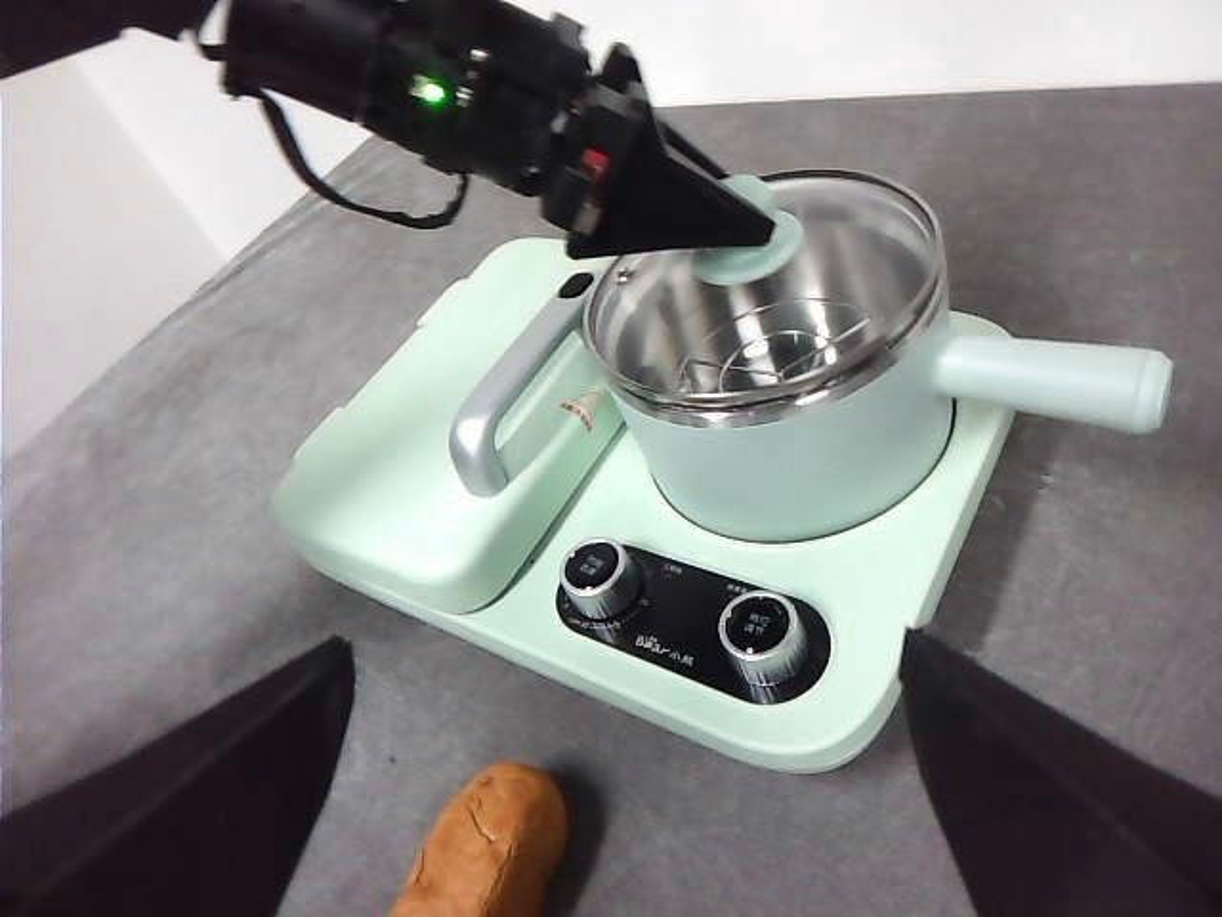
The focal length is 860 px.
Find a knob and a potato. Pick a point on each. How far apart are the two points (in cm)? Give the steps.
Knob: pixel (760, 631), depth ≈ 34.6 cm
Potato: pixel (493, 845), depth ≈ 35.1 cm
Offset across the image ≈ 13.9 cm
Depth offset = 35.1 − 34.6 = 0.5 cm
Distance = √(offset across the image² + depth offset²) = √(13.9² + 0.5²) = 13.9 cm
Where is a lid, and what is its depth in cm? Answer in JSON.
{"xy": [673, 363], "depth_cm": 39.7}
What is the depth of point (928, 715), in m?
0.11
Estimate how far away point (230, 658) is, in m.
0.53
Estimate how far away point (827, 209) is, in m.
0.39
